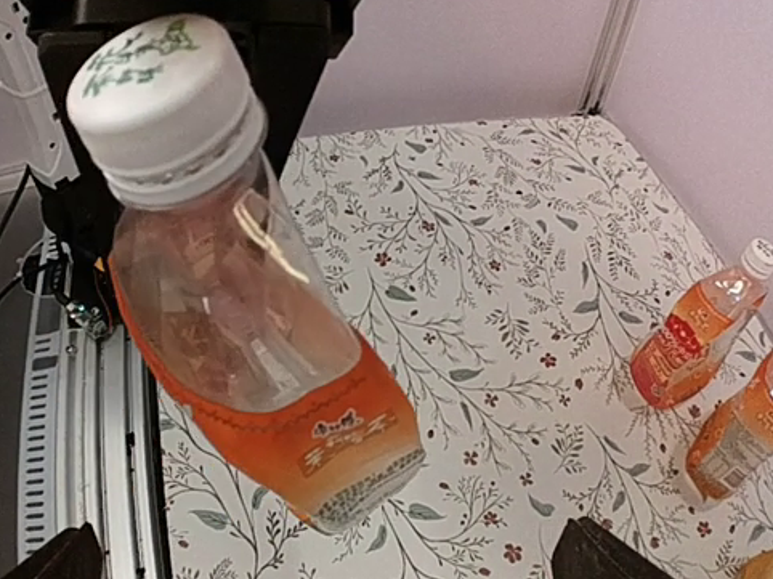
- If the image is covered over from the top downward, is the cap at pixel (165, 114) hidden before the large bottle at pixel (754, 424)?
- yes
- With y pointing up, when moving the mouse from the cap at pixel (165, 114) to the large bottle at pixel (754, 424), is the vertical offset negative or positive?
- negative
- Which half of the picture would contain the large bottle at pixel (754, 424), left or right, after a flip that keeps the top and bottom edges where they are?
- left
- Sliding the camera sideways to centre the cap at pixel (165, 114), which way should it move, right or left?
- left
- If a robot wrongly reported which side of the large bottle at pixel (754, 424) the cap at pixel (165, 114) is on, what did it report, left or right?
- right
